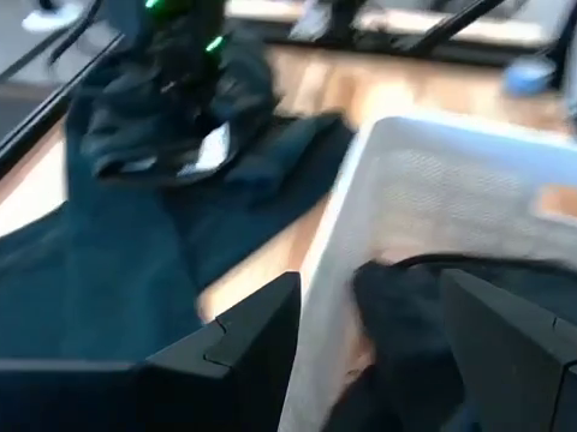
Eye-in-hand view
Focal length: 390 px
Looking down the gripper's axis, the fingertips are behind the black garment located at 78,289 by 23.4 cm.
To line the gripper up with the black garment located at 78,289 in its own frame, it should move 25.8 cm left and 13.9 cm down.
